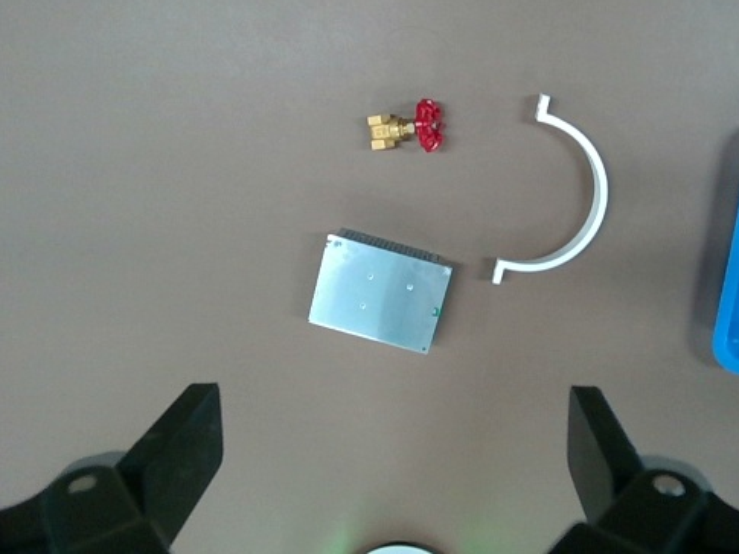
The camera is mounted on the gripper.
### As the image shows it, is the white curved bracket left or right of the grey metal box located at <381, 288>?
Right

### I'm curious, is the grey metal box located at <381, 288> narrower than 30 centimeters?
Yes

